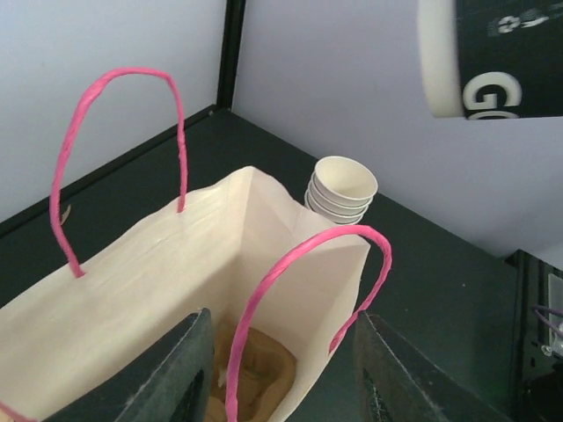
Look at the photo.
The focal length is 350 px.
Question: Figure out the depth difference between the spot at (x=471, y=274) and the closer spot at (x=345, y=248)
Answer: around 364 mm

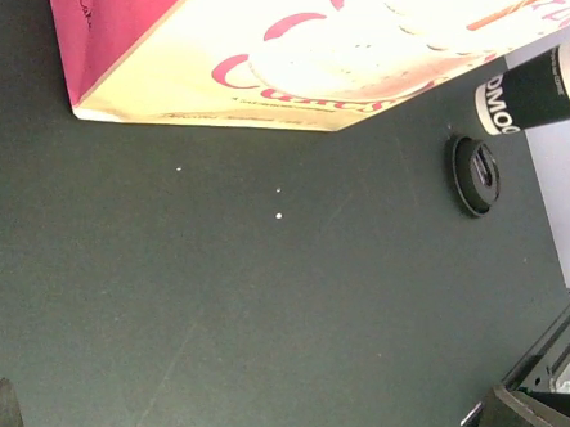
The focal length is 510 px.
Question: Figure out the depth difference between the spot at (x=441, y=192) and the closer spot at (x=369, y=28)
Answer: around 296 mm

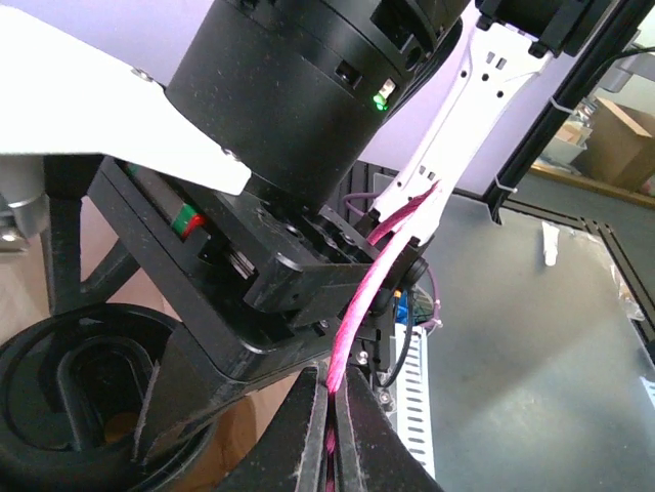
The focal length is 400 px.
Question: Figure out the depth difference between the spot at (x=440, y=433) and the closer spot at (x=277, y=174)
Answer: around 335 mm

